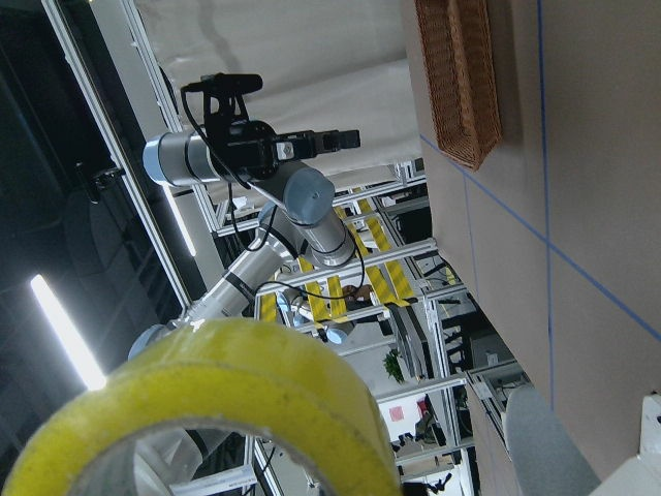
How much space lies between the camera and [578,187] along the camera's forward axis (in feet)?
2.216

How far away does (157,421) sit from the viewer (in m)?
0.110

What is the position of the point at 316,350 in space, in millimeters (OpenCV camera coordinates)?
(-4, 30, 136)

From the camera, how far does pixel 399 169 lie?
7.223 ft

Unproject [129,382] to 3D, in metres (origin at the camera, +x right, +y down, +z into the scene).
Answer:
(-0.047, 0.032, 0.111)

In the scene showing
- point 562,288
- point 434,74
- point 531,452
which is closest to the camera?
point 562,288

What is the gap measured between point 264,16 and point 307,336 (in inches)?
76.29

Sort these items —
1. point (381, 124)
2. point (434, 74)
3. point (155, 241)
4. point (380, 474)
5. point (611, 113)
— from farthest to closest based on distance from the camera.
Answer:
1. point (381, 124)
2. point (155, 241)
3. point (434, 74)
4. point (611, 113)
5. point (380, 474)

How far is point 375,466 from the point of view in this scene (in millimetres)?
108

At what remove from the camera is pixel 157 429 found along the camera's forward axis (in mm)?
111

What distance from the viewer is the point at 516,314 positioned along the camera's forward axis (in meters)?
1.057

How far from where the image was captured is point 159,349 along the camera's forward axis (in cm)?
12.3

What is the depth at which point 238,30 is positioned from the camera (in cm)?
185.1

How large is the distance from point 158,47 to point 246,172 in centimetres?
153.6

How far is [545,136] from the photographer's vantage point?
2.403 feet

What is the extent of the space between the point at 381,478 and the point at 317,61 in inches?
77.75

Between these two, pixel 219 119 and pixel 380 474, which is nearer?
pixel 380 474

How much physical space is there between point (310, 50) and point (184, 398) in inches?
77.30

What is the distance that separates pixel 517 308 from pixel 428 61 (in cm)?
56.7

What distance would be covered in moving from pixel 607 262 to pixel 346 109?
1.496 m

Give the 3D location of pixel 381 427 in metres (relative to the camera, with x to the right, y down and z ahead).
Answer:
(0.013, 0.047, 0.125)

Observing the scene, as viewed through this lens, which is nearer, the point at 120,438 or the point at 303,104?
the point at 120,438

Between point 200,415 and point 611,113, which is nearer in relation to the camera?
point 200,415
